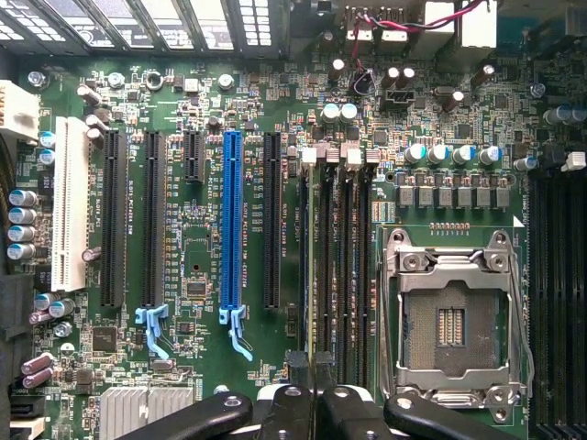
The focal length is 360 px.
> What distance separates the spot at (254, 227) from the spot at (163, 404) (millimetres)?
I get 102 millimetres.
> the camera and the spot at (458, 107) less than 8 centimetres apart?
No.
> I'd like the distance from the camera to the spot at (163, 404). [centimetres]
The camera is 18.3 centimetres from the spot at (163, 404).
